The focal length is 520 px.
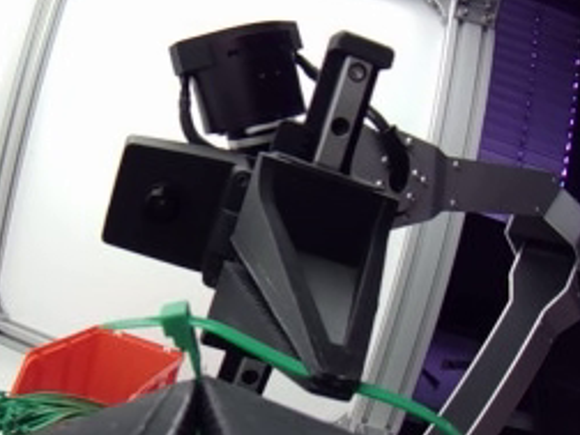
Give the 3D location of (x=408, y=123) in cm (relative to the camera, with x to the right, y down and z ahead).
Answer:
(18.7, -14.6, 79.2)

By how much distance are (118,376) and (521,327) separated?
56.0 cm

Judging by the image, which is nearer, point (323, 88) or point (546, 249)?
point (323, 88)

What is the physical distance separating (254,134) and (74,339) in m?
0.512

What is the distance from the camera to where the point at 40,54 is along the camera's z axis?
835mm

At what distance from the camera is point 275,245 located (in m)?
0.139

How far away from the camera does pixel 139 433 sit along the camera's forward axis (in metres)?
0.064

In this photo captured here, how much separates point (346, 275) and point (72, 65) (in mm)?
855

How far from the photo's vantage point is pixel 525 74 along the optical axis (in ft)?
7.973

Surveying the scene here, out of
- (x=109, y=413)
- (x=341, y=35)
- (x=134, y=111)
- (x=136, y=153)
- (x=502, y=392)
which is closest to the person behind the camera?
(x=109, y=413)

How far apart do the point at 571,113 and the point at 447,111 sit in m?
2.100

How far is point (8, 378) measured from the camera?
0.696 metres

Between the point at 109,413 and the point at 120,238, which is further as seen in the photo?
the point at 120,238

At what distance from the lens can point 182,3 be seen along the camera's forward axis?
32.63 inches

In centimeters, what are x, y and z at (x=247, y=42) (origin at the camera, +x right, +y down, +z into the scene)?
(-1.8, -8.5, 24.3)

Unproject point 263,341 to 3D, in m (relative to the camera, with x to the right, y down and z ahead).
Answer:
(-0.007, 0.033, 0.135)

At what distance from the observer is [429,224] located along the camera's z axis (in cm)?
74.9

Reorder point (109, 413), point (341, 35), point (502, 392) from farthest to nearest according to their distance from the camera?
1. point (502, 392)
2. point (341, 35)
3. point (109, 413)

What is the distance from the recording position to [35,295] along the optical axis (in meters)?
0.853

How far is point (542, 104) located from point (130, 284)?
2.339 metres

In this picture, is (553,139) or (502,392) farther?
(553,139)

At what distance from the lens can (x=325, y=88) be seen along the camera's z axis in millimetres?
182

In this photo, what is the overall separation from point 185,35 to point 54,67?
25.5 centimetres
